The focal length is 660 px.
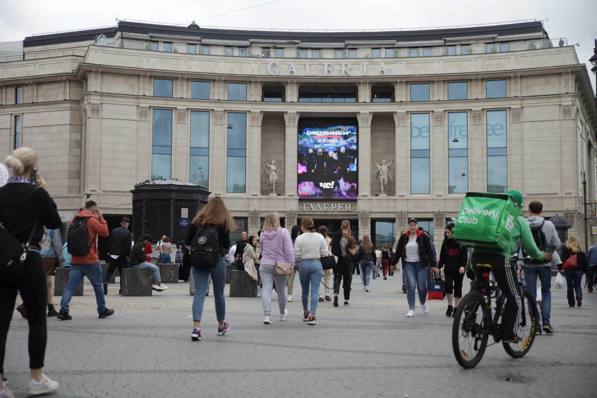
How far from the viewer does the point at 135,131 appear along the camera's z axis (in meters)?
48.0

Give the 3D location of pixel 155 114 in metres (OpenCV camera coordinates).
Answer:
(-10.48, -6.23, 48.47)

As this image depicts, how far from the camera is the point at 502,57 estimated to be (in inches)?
1896

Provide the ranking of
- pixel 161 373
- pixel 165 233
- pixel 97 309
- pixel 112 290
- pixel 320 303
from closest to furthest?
pixel 161 373 → pixel 97 309 → pixel 320 303 → pixel 112 290 → pixel 165 233

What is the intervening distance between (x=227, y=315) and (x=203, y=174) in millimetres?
37340

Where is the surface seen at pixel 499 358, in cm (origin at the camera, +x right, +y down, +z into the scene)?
(222, 176, 728)

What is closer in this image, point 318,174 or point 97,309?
point 97,309

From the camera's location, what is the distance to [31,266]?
5.06 meters

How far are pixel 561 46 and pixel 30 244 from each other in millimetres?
48843

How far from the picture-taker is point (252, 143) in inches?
1943

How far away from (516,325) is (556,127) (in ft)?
143

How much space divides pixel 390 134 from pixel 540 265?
42.6 metres

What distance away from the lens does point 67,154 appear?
1945 inches

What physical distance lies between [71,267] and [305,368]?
18.7 ft

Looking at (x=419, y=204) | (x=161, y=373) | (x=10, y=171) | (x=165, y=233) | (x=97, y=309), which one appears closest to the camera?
(x=10, y=171)

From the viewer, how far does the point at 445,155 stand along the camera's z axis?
1912 inches

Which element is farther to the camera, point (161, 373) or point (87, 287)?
point (87, 287)

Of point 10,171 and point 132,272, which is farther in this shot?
point 132,272

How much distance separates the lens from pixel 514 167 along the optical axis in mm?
47438

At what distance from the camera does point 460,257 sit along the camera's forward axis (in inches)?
479

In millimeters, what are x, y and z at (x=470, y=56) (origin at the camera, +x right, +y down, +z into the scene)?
(12656, -10488, 48562)

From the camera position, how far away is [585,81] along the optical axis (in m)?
49.5

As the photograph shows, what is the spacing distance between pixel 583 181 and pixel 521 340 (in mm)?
33216
